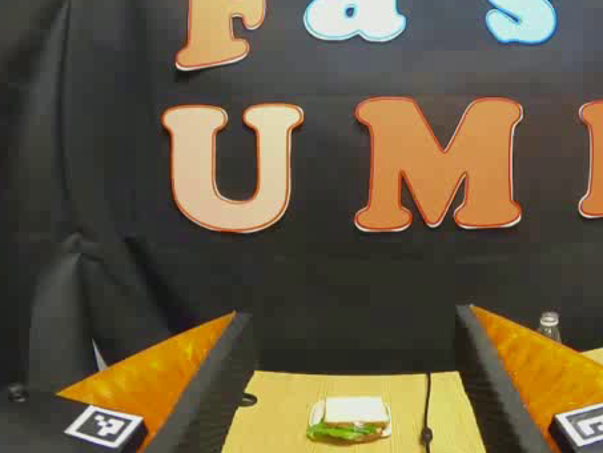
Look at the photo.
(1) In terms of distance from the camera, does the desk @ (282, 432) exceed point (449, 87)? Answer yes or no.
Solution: No.
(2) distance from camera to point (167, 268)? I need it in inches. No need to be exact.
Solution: I'd estimate 40 inches.
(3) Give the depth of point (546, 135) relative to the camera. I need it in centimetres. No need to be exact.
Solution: Estimated at 82 centimetres.
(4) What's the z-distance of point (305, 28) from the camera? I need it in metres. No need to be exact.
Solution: That's 0.87 metres.
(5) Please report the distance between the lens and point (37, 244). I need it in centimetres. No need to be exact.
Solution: That's 86 centimetres.
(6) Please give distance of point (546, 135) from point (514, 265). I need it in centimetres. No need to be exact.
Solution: Just about 35 centimetres.
